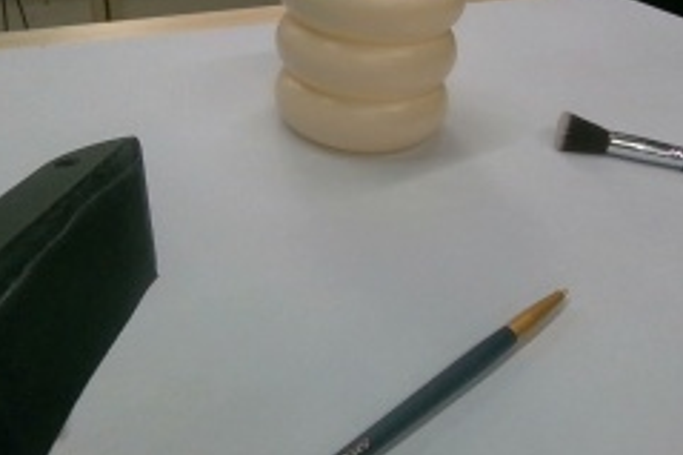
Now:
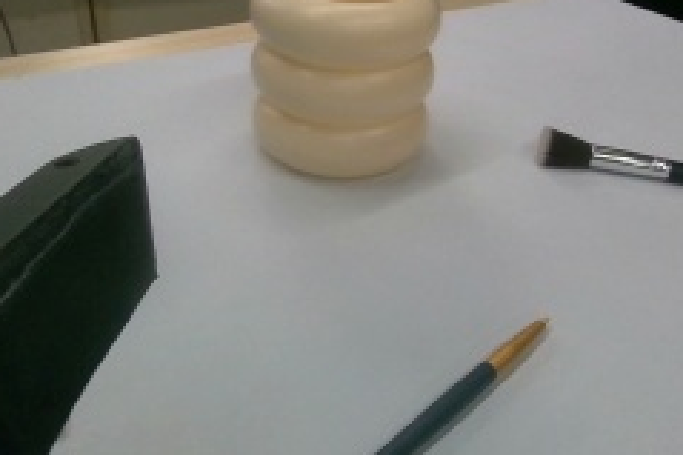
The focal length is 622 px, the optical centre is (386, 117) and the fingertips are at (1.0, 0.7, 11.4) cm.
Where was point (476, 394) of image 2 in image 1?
[496, 357]
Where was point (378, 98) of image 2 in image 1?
[401, 74]
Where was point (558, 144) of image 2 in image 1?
[576, 129]
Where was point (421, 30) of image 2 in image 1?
[445, 6]
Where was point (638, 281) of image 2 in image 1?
[654, 261]
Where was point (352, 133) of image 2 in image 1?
[375, 107]
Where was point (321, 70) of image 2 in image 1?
[346, 42]
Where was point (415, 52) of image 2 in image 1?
[439, 30]
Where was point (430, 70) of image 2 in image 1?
[452, 49]
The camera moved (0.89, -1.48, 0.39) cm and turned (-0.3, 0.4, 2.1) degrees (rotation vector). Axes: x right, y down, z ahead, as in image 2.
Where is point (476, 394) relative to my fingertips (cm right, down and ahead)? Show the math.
Same point in image 1: (496, 357)
Lens distortion: small
With the camera's turn undone = (496, 357) rotated by (0.3, -0.4, -2.1) degrees = (500, 349)
Disparity in y = 349 − 394 = -45 px
Pixels from centre = 349 − 117 = 232 px
Depth = (focal length × move down − pixels from centre × move ahead) ÷ disparity = (622 × (-1.48) − 232 × 0.39) ÷ (-45) = (-920.56 − 90.48) ÷ (-45) = -1011.04 ÷ (-45) = 22.5 cm
Right of the camera = (x − centre x) × depth ÷ focal length = (476 − 386) × 22.5 ÷ 622 = 3.3 cm
Down from the camera = (y − centre y) × depth ÷ focal length = (394 − 117) × 22.5 ÷ 622 = 10.0 cm
Offset = (right, down, depth) − fingertips = (3.3, 10.0, 22.5) − (1.0, 0.7, 11.4) = (2.3, 9.3, 11.1) cm
If I closed now, would that point be between the fingertips? no
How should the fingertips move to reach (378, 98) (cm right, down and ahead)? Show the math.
Same point in image 1: (401, 74)
Lens distortion: small
With the camera's turn undone = (401, 74) rotated by (0.3, -0.4, -2.1) degrees = (395, 70)
Disparity in y = 70 − 98 = -28 px
Pixels from centre = 70 − 117 = -47 px
Depth = (focal length × move down − pixels from centre × move ahead) ÷ disparity = (622 × (-1.48) − (-47) × 0.39) ÷ (-28) = (-920.56 − (-18.33)) ÷ (-28) = -902.23 ÷ (-28) = 32.2 cm
Right of the camera = (x − centre x) × depth ÷ focal length = (378 − 386) × 32.2 ÷ 622 = -0.4 cm
Down from the camera = (y − centre y) × depth ÷ focal length = (98 − 117) × 32.2 ÷ 622 = -1.0 cm
Offset = (right, down, depth) − fingertips = (-0.4, -1.0, 32.2) − (1.0, 0.7, 11.4) = (-1.4, -1.7, 20.8) cm
If I closed now, would that point be between the fingertips? no
